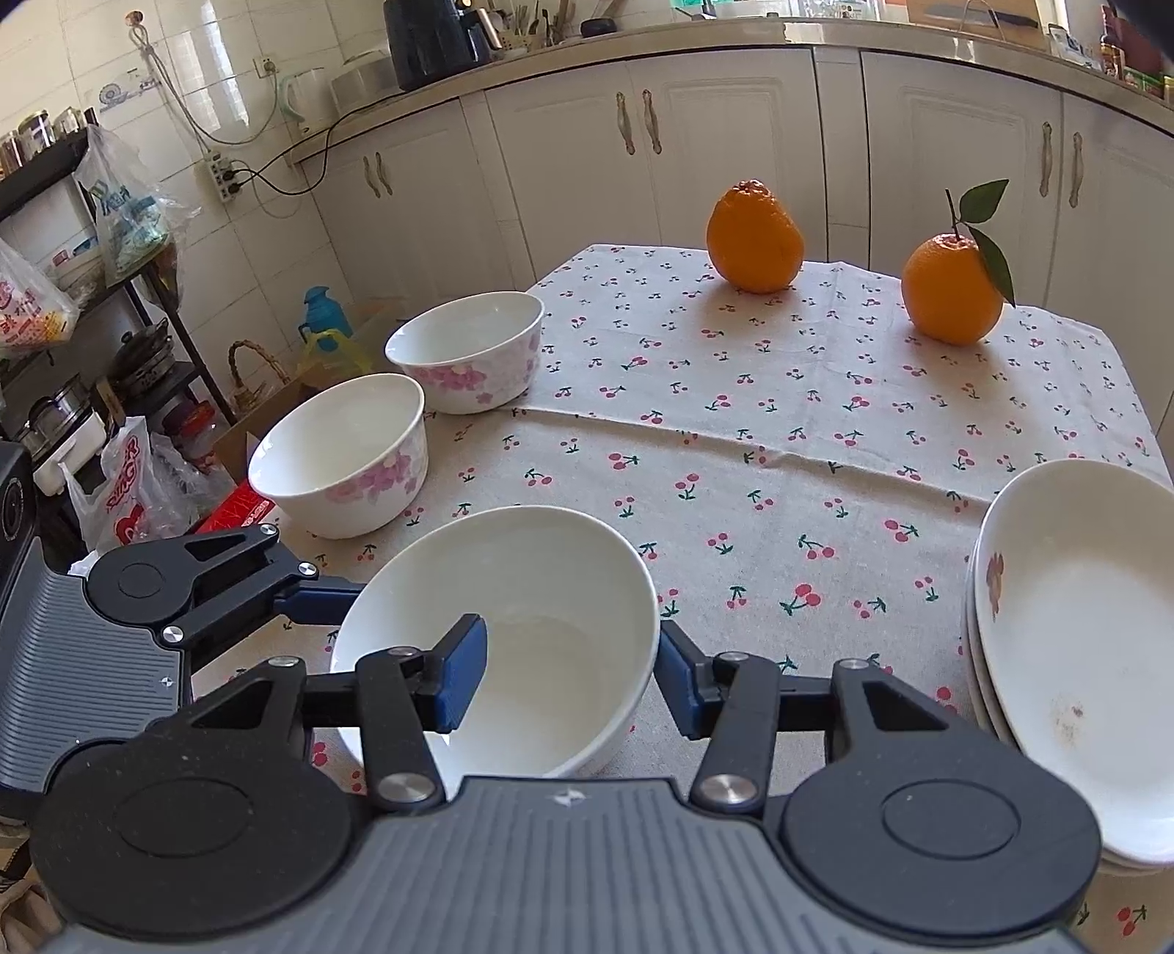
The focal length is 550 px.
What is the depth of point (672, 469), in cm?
28.6
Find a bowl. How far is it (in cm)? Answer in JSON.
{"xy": [467, 369], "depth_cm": 31.2}
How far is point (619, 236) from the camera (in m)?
1.154
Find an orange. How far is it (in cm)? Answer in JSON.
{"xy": [752, 236], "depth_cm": 37.6}
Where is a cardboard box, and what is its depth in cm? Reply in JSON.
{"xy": [315, 379], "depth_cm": 103.5}
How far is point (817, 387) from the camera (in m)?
0.311
